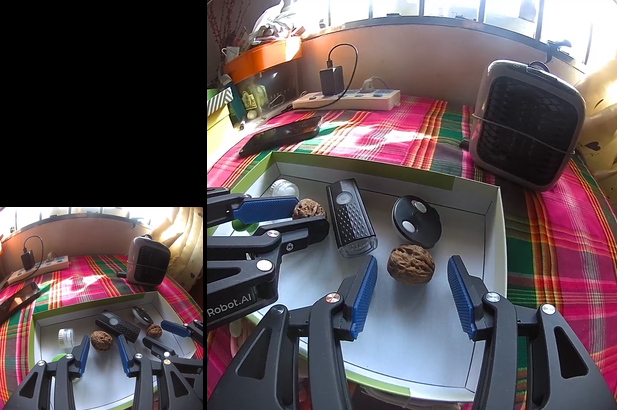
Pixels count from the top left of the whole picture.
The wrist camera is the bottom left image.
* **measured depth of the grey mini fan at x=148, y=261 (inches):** 7.5
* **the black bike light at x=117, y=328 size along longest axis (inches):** 2.5
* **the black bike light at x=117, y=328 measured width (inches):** 1.0
